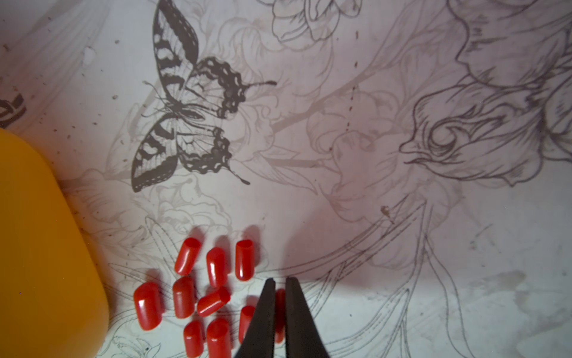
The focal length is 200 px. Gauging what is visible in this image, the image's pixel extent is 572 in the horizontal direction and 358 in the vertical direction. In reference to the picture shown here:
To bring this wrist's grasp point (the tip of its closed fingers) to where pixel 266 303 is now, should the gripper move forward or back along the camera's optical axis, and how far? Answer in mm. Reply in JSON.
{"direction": "back", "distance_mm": 19}

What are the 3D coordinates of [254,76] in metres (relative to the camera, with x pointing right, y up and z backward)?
(-0.012, 0.042, -0.092)

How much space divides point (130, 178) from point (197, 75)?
0.07 meters

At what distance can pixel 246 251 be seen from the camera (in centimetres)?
9.8

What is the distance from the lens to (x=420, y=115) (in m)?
0.08

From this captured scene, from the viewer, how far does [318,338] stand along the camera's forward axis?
6.2 centimetres

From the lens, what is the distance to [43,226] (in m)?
0.10

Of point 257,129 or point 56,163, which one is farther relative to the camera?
point 56,163

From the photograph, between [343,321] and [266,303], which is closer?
[266,303]

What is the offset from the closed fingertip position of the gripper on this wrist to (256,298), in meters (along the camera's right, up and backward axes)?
(-0.014, -0.012, -0.014)

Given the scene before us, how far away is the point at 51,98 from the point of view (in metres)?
0.11

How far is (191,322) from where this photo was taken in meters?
0.12

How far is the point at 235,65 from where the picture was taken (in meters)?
0.09

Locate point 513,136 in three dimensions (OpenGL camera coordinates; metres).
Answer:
(0.093, 0.014, -0.080)

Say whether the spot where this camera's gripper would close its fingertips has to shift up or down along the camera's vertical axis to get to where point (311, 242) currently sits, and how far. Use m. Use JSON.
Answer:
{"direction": "up", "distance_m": 0.020}

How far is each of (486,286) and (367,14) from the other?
122 millimetres

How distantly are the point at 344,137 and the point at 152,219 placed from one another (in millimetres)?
110

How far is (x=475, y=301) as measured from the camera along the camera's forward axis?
0.09 meters

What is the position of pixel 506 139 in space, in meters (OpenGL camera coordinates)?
(0.091, 0.013, -0.081)

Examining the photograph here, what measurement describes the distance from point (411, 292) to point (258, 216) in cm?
8.1

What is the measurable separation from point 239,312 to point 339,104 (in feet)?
0.38

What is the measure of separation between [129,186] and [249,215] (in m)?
0.07

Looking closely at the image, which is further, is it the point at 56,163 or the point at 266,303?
the point at 56,163

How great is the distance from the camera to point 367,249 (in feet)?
0.32

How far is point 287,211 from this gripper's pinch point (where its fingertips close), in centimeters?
3.4
